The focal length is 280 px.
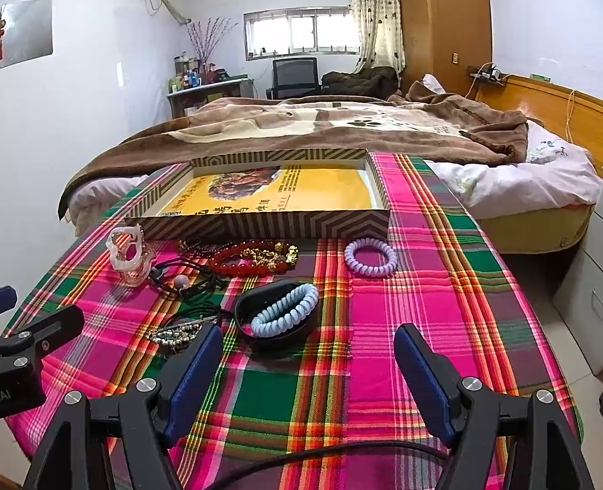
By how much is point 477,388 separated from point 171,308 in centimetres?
23.3

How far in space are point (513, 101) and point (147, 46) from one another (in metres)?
2.793

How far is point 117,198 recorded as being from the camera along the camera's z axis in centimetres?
62.4

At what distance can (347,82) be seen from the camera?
211.5cm

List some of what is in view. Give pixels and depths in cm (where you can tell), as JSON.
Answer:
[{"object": "tablecloth", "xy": [421, 279], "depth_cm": 23.6}, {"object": "red beads", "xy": [240, 268], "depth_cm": 25.8}, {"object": "coiled hair ties", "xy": [283, 310]}, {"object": "box", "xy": [263, 224], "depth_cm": 29.2}]

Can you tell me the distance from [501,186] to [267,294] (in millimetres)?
694

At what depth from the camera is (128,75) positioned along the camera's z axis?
1508mm

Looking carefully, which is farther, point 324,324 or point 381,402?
point 324,324

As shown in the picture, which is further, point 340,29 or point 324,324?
point 340,29

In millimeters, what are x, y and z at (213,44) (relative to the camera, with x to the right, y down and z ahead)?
(-896, -2042, 2182)

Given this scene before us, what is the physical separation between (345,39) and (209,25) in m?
1.392

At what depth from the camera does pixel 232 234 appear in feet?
0.997

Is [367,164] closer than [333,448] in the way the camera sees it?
No

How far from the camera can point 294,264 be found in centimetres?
26.5

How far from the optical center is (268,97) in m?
2.318

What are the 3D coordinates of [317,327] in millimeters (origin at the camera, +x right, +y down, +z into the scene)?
(12, 62, 202)

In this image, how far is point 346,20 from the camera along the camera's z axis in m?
2.069

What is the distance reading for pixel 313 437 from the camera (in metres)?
0.132
